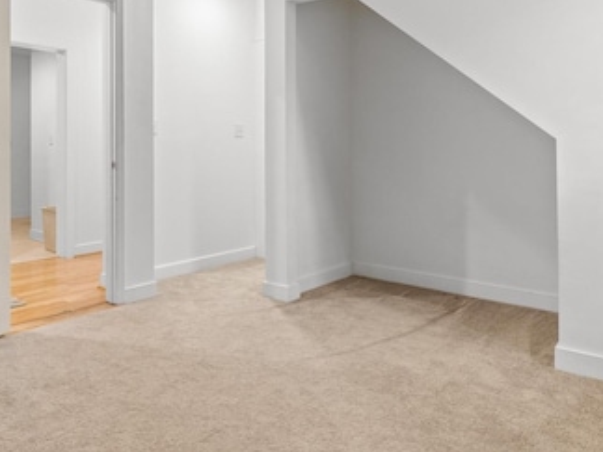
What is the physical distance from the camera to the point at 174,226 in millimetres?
4520

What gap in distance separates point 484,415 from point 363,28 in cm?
311

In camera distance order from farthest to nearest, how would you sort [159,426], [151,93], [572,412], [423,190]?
[423,190], [151,93], [572,412], [159,426]

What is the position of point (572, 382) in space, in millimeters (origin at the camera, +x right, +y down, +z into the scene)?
(1180, 683, 2837)

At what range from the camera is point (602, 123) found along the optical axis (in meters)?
2.78

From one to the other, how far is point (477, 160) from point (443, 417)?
88.9 inches

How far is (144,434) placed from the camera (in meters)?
2.04

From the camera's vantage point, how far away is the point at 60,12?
4676mm

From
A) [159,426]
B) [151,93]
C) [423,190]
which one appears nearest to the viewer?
[159,426]

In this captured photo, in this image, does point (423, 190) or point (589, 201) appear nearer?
point (589, 201)

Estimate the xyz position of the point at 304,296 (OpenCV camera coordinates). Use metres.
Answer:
(-0.01, 0.49, 4.06)

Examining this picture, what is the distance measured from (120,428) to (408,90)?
3.30 meters

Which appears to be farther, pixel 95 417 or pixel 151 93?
pixel 151 93

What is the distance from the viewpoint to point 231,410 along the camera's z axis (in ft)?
7.49

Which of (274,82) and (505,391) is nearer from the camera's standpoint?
(505,391)

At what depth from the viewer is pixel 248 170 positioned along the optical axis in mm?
5231

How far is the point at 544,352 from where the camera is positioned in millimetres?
3191

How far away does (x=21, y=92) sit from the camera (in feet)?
25.0

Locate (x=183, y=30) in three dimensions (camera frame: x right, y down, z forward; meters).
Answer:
(-1.02, -1.70, 4.43)

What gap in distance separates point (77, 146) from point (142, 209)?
1.83 metres

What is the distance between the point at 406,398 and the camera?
252 cm

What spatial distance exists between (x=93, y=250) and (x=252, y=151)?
6.43 ft

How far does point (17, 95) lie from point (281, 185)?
596 centimetres
